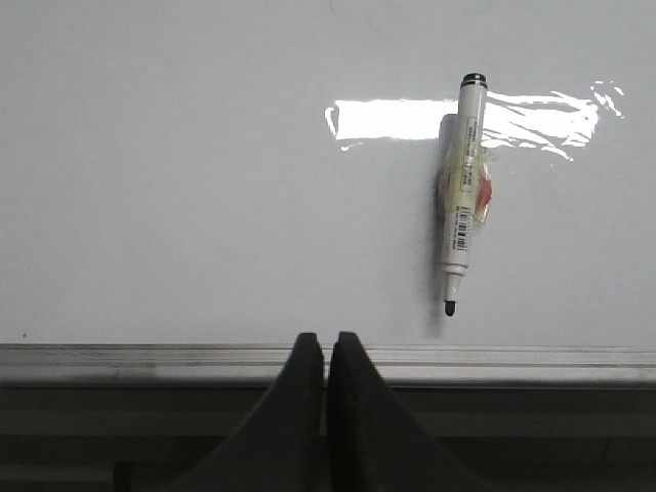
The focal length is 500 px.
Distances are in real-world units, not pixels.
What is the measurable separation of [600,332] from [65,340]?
0.943 feet

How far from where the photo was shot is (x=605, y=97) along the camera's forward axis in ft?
1.07

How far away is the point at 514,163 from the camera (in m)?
0.31

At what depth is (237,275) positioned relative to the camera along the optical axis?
0.28 metres

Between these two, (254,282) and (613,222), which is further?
(613,222)

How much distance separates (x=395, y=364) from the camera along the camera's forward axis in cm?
26.8

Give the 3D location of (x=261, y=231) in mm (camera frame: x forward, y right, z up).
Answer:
(287, -38, -3)

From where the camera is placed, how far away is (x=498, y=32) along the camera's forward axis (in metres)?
0.34

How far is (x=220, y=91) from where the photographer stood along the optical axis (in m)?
0.31

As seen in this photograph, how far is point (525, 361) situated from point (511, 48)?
19.8cm

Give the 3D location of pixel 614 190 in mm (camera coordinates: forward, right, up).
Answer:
(308, 172, 21)

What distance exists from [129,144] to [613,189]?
290 millimetres

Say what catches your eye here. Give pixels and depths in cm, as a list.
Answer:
- white marker (463, 195): 27.4 cm

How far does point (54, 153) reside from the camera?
0.29m

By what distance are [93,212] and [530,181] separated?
10.00 inches

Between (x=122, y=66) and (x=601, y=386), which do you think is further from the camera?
(x=122, y=66)

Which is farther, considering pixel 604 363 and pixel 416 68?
pixel 416 68

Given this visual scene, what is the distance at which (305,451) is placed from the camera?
2.73 inches
